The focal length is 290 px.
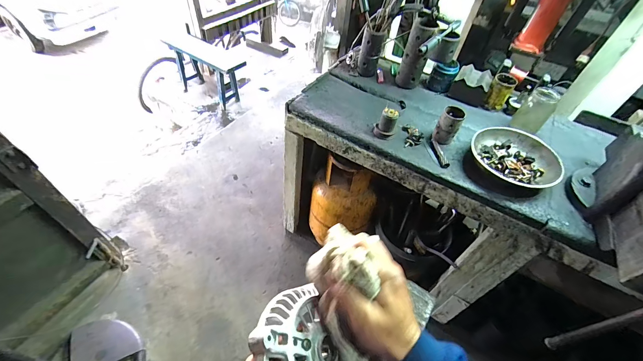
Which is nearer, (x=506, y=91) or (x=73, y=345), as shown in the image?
(x=506, y=91)

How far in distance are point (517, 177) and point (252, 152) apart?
5.156ft

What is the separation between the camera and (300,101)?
3.376ft

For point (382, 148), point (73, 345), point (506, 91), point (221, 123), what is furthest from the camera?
point (221, 123)

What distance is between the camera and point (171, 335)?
4.031 feet

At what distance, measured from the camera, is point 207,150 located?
77.69 inches

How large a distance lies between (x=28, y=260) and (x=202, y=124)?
1.69 m

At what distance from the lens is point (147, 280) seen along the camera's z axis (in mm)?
1387

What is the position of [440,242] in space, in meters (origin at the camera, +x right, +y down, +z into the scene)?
(0.506, 0.264, 1.220)

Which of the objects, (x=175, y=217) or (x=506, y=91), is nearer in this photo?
(x=506, y=91)

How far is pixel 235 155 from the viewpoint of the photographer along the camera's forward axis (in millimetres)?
1962

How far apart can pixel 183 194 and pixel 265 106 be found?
1.04 m

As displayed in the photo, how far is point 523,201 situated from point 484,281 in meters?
0.34

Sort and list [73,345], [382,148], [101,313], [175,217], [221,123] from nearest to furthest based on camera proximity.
[382,148], [73,345], [101,313], [175,217], [221,123]

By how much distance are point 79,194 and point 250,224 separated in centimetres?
125.7

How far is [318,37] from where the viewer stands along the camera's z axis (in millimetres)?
2412

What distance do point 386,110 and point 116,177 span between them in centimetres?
207.7

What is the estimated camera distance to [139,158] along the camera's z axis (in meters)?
2.31

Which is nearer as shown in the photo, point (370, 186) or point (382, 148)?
point (382, 148)

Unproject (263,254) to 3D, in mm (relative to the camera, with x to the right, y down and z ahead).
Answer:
(-304, 392, 1517)

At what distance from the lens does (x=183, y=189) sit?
1.75 meters

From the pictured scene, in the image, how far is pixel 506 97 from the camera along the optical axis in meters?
1.04

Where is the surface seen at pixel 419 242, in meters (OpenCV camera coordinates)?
(0.407, 0.259, 1.192)
